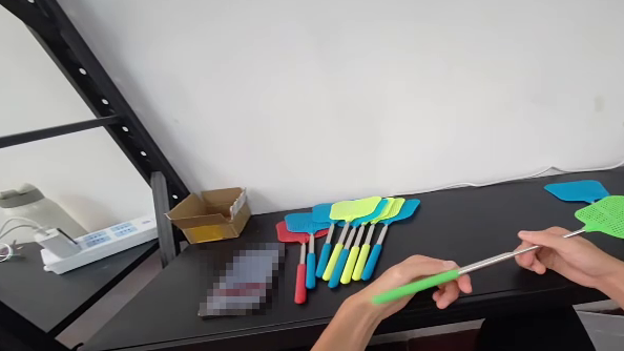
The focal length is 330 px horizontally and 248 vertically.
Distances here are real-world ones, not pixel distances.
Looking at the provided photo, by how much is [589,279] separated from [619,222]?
98 mm

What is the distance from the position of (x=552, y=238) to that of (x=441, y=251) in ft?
0.69

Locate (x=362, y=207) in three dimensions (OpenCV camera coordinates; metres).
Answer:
(0.099, 0.083, 0.671)

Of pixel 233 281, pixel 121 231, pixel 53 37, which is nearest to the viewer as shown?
pixel 233 281

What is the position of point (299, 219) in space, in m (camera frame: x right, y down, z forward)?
(-0.022, 0.115, 0.693)

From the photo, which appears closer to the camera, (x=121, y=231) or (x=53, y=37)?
(x=53, y=37)

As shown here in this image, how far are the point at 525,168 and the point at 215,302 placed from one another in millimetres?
641

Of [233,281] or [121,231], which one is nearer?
[233,281]

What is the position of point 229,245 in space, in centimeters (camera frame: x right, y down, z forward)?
(-13.8, 16.6, 65.4)

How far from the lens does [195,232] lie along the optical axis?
27.23 inches

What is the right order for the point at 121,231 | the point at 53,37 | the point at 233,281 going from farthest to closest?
the point at 121,231 → the point at 53,37 → the point at 233,281

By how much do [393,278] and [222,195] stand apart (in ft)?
1.82

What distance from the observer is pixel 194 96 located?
0.72 meters

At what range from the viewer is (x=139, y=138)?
0.75 metres

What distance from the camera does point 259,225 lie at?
0.73 metres

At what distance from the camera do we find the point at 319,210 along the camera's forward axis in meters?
0.72

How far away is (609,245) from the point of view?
0.36 meters

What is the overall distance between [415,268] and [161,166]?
24.08 inches

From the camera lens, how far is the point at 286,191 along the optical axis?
29.93 inches

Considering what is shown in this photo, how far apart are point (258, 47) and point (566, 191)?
665 millimetres

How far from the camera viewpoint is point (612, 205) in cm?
33.0

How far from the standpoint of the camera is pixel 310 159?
0.72 meters
